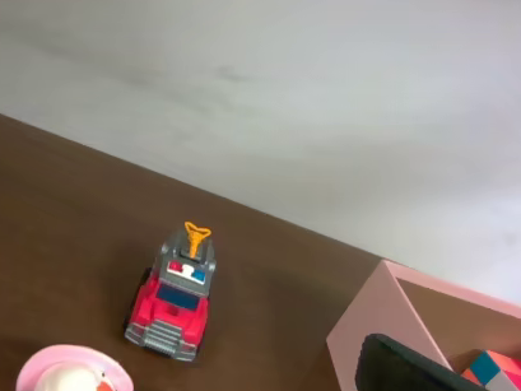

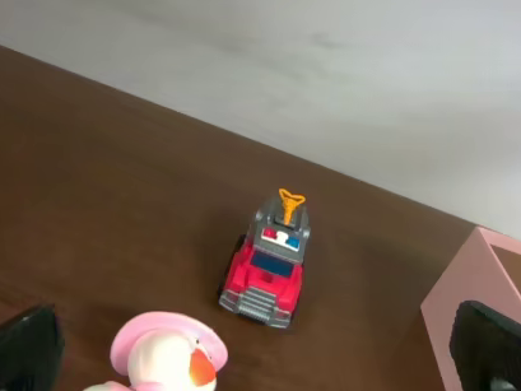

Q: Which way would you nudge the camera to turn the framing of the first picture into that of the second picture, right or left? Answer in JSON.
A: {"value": "left"}
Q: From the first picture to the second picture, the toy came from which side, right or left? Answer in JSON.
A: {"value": "left"}
